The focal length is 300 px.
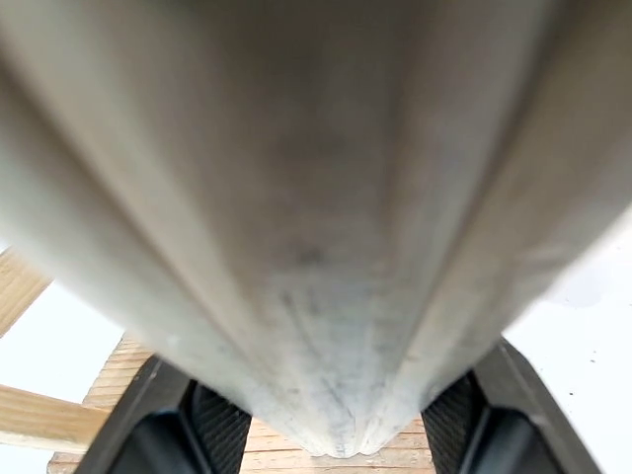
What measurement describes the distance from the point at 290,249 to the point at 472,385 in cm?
4.3

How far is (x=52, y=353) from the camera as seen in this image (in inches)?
9.81

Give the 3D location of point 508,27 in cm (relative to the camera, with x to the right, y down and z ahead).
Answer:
(2.1, -2.6, 3.4)

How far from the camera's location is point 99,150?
41 mm

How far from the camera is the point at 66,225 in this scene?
4.6 centimetres

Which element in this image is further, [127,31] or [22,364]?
[22,364]

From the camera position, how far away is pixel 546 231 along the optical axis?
4.7 centimetres

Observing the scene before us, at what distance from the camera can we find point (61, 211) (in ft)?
0.146

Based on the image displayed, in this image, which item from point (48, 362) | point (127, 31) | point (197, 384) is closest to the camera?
point (127, 31)

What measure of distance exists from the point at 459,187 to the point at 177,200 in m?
0.040

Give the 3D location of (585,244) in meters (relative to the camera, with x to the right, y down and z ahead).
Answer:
(0.044, -0.002, 0.051)

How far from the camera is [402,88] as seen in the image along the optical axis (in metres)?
0.036

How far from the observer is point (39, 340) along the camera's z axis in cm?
26.1

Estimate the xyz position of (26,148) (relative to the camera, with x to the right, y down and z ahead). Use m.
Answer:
(-0.041, -0.015, 0.040)

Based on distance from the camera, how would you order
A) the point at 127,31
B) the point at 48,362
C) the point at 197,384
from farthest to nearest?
the point at 48,362 → the point at 197,384 → the point at 127,31

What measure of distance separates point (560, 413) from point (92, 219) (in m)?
0.084

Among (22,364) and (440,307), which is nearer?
(440,307)

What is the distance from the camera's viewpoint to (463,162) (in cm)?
4.0

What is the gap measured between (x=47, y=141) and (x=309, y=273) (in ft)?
0.133

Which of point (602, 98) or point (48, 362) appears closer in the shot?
point (602, 98)

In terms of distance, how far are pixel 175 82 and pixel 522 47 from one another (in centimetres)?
4.2

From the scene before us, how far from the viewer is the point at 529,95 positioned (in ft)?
0.123

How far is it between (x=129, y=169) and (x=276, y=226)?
2.2cm
